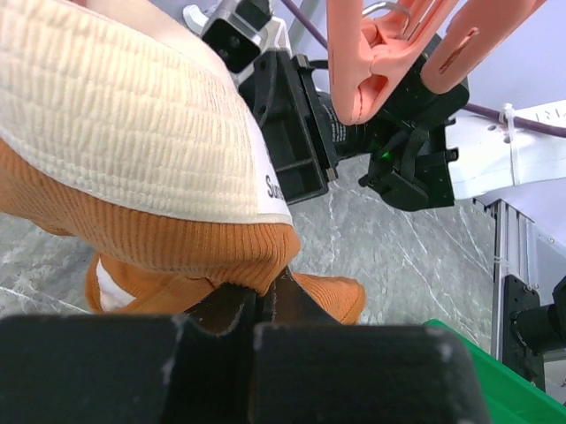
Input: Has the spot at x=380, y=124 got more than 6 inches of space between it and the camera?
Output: Yes
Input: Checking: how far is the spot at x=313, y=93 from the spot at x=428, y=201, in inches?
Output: 6.1 inches
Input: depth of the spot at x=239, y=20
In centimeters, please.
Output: 24.9 centimeters
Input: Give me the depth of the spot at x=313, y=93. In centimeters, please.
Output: 23.8 centimeters
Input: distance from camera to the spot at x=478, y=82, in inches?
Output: 23.3 inches
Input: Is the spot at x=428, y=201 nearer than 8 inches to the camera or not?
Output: No
